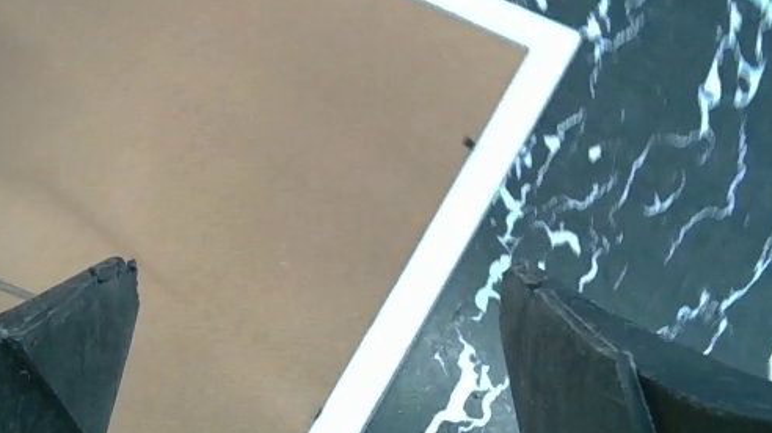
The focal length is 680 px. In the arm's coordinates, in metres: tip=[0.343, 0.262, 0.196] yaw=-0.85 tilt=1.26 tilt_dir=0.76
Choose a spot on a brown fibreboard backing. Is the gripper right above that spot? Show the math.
Brown fibreboard backing: at (165, 99)
Spot straight below the gripper: (366, 369)
Offset right in the picture ≈ -0.100 m
Offset up in the picture ≈ 0.137 m
Picture right, in the arm's axes = (cos(yaw), sin(yaw)) = (cos(-0.85), sin(-0.85)) = (0.660, -0.751)
Picture up, in the arm's axes = (-sin(yaw), cos(yaw)) = (0.751, 0.660)
Move = offset right × picture right + offset up × picture up = -0.100 × (0.660, -0.751) + 0.137 × (0.751, 0.660) = (0.037, 0.166) m
Target = tip + move = (0.343, 0.262) + (0.037, 0.166) = (0.380, 0.428) m
Length of the move = √(0.037² + 0.166²) = 0.170 m
Lined up (within 0.02 m)? 0.170 ≥ 0.02, so no
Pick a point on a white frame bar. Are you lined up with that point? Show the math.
White frame bar: at (526, 29)
Spot straight below the gripper: (366, 369)
Offset right in the picture ≈ 0.084 m
Offset up in the picture ≈ 0.163 m
Picture right, in the arm's axes = (cos(yaw), sin(yaw)) = (cos(-0.85), sin(-0.85)) = (0.660, -0.751)
Picture up, in the arm's axes = (-sin(yaw), cos(yaw)) = (0.751, 0.660)
Move = offset right × picture right + offset up × picture up = 0.084 × (0.660, -0.751) + 0.163 × (0.751, 0.660) = (0.178, 0.044) m
Target = tip + move = (0.343, 0.262) + (0.178, 0.044) = (0.521, 0.306) m
Length of the move = √(0.178² + 0.044²) = 0.183 m
Lined up (within 0.02 m)? 0.183 ≥ 0.02, so no
